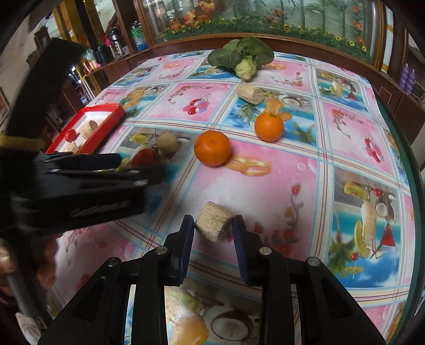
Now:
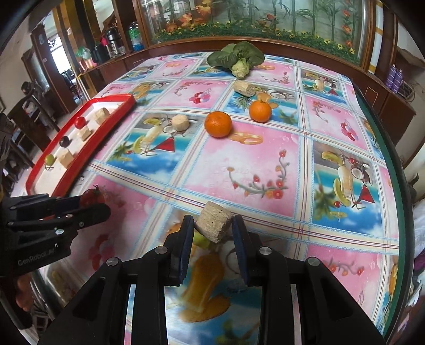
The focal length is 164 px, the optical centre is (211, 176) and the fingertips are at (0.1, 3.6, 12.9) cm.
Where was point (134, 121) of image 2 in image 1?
[120, 137]
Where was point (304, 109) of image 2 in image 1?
[323, 121]
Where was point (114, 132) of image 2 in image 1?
[100, 150]
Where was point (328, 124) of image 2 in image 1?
[352, 141]
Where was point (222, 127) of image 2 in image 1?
[217, 154]
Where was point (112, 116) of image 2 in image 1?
[97, 131]
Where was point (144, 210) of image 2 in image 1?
[124, 256]
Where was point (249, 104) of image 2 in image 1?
[255, 116]
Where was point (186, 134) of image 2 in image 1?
[175, 159]
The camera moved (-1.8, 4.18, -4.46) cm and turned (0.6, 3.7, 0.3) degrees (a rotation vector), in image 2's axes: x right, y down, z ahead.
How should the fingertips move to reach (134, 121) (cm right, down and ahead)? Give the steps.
In image 1: (120, 137)
Lens distortion: noticeable, but triangulation still works here
Corrected for the turn = (120, 137) rotated by (-0.6, -3.7, -0.3) degrees = (106, 138)
Shift in x = 106 - 134 = -28 px
Pixels from centre = 106 - 211 = -105 px
Depth = (focal length * move right - pixels from centre * move ahead) / shift = (164 * (-1.8) - (-105) * (-4.46)) / (-28) = (-295.2 - 468.3) / (-28) = -763.5 / (-28) = 27.3 cm
Right of the camera ≈ -14.7 cm
Down from the camera ≈ -10.5 cm
From the fingertips = (right, down, depth) - fingertips = (-14.7, -10.5, 27.3) - (0.1, 3.6, 12.9) = (-14.8, -14.1, 14.4) cm
Between the fingers? no
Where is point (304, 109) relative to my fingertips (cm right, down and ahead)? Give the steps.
In image 1: (323, 121)
Lens distortion: too large to triangulate
Depth ≈ 24.0 cm
Right of the camera ≈ 16.7 cm
Down from the camera ≈ -12.1 cm
From the fingertips = (right, down, depth) - fingertips = (16.7, -12.1, 24.0) - (0.1, 3.6, 12.9) = (16.6, -15.7, 11.1) cm
Between the fingers? no
